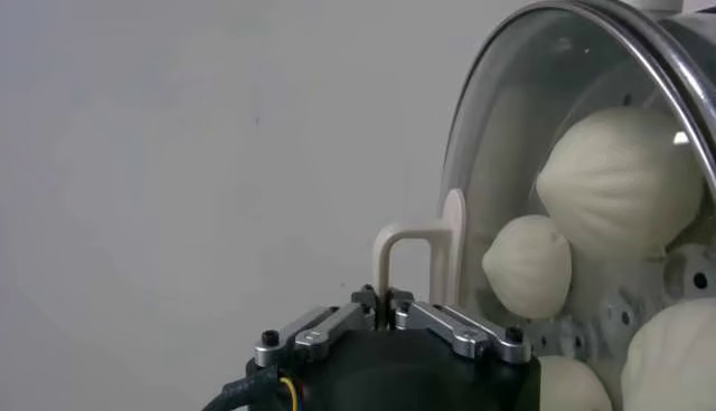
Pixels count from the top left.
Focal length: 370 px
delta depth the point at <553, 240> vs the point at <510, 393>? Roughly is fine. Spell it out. twelve centimetres
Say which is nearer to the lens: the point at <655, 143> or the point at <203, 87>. the point at <655, 143>
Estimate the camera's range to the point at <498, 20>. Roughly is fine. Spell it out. fifty-one centimetres
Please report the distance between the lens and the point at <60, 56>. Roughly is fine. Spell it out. fifty-two centimetres
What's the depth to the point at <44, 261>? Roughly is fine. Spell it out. fifty-four centimetres
